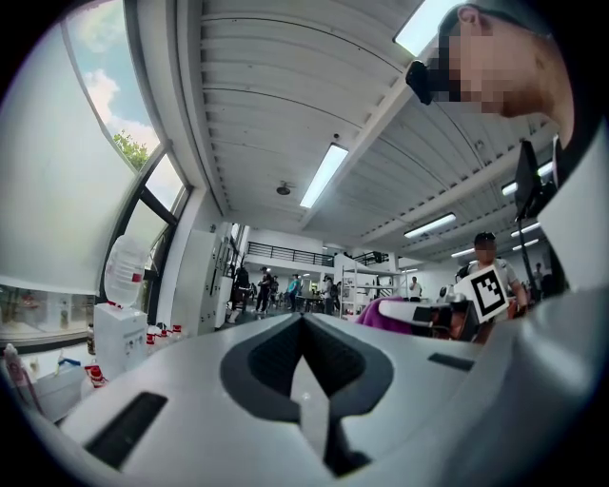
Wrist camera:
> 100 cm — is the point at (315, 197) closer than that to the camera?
no
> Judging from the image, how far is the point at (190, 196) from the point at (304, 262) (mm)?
around 3346 mm
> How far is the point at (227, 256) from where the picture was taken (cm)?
around 268.0 cm
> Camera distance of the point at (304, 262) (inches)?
around 171.0 in
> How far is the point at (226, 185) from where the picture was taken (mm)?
around 2446 mm
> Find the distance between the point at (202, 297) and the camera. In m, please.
around 1.634 m
